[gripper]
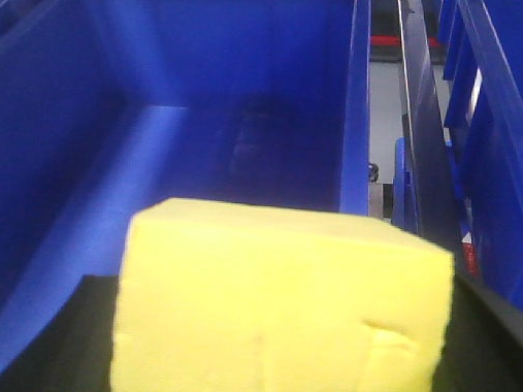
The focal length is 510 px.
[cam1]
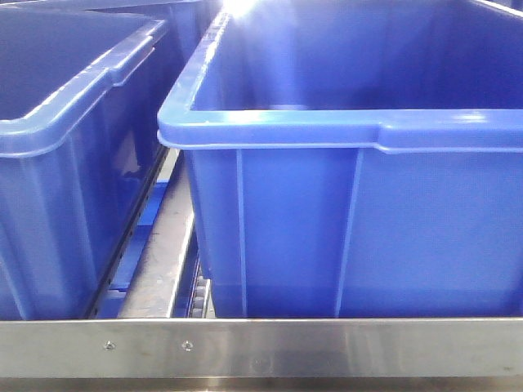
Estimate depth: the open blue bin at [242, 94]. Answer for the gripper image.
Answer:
Approximately 65.2 cm.
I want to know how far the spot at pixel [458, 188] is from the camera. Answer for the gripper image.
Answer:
About 51.4 cm.
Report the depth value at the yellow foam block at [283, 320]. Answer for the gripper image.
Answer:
The yellow foam block at [283, 320] sits about 7.8 cm away.
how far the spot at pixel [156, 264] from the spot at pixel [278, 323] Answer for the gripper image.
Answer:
The distance is about 2.1 cm.
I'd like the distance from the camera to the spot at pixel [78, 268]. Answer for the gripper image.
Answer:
Depth: 49.8 cm.
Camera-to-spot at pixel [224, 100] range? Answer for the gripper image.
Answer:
I'd estimate 66.3 cm.
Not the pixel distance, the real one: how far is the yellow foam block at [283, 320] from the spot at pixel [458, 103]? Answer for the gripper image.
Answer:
Close to 52.2 cm.
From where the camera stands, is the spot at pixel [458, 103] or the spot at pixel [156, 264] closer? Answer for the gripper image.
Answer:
Pretty sure it's the spot at pixel [156, 264].
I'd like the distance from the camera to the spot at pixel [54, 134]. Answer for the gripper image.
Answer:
Depth: 56.3 cm.
